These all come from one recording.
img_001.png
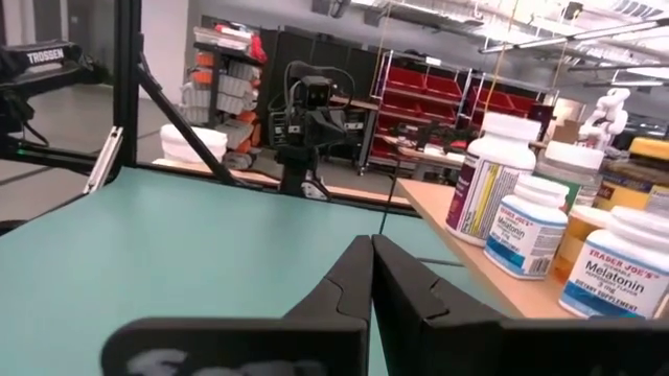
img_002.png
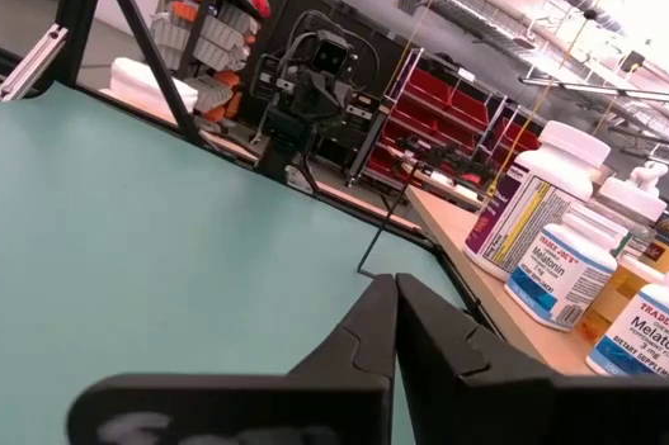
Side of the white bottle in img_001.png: right.
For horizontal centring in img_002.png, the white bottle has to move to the left.
